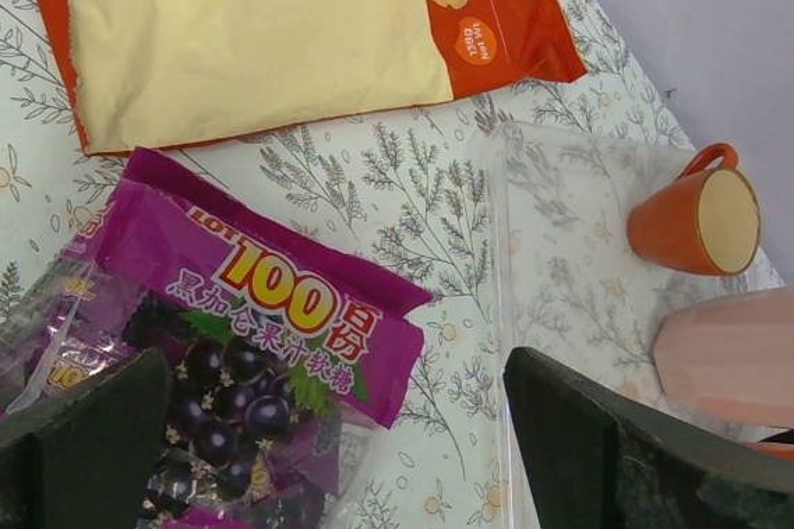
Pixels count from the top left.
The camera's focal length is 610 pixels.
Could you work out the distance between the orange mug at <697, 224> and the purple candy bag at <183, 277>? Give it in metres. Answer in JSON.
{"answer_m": 0.297}
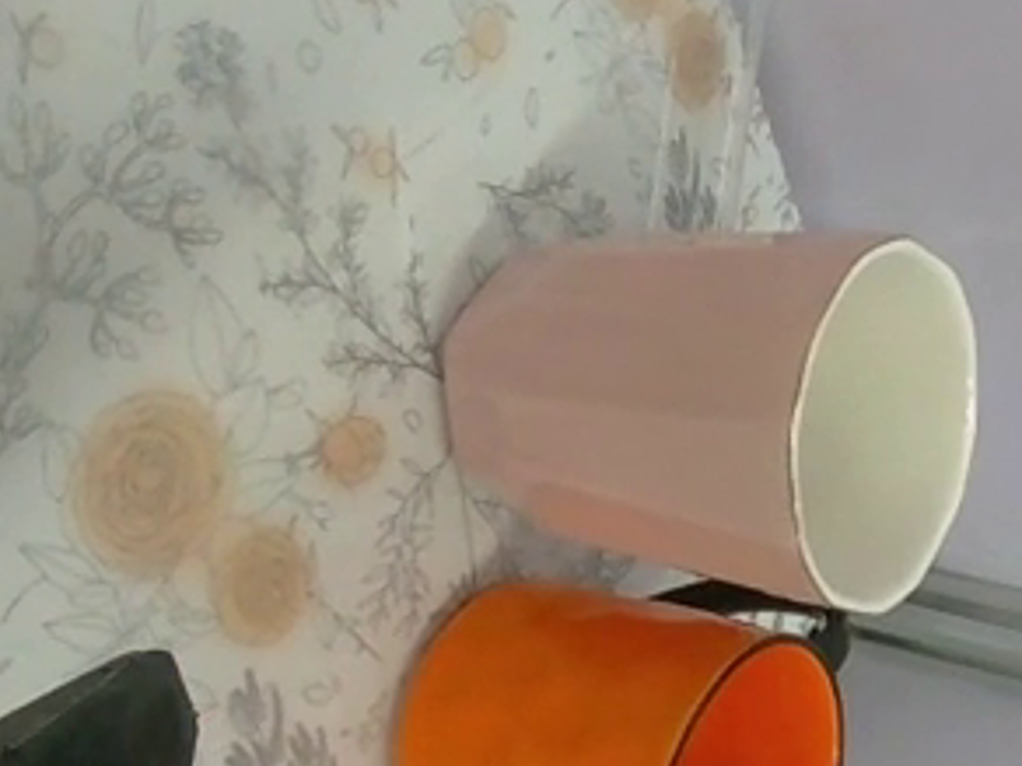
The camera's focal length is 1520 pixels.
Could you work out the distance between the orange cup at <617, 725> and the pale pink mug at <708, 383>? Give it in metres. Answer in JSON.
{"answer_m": 0.085}
